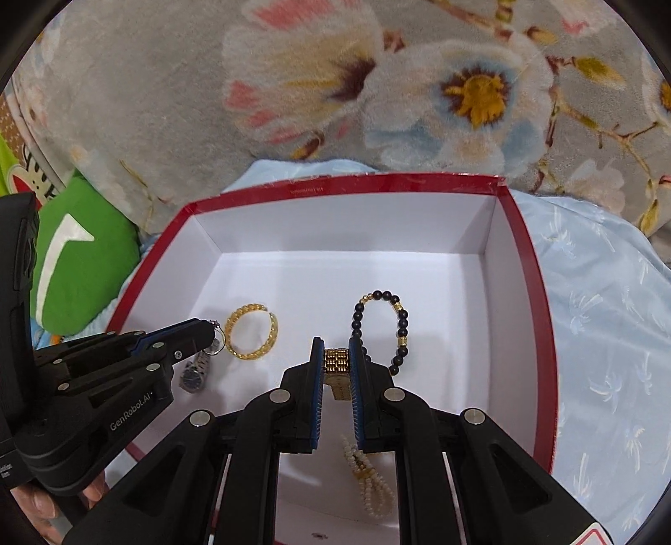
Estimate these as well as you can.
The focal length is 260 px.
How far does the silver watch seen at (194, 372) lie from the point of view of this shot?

The silver watch seen at (194, 372) lies at roughly 8.4 inches from the camera.

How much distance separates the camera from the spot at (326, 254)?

By my estimate, the spot at (326, 254) is 10.7 inches from the camera.

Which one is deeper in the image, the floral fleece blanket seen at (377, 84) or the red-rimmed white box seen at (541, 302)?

Between the red-rimmed white box seen at (541, 302) and the floral fleece blanket seen at (377, 84), the greater distance from the camera belongs to the floral fleece blanket.

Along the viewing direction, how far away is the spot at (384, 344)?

The camera's distance to the spot at (384, 344) comes out to 7.8 inches.

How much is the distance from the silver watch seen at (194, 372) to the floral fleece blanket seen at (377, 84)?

Straight-line distance, the silver watch seen at (194, 372) to the floral fleece blanket seen at (377, 84): 12.8 inches.

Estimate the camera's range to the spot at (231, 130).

In this image, the depth of the spot at (231, 130) is roughly 9.8 inches.

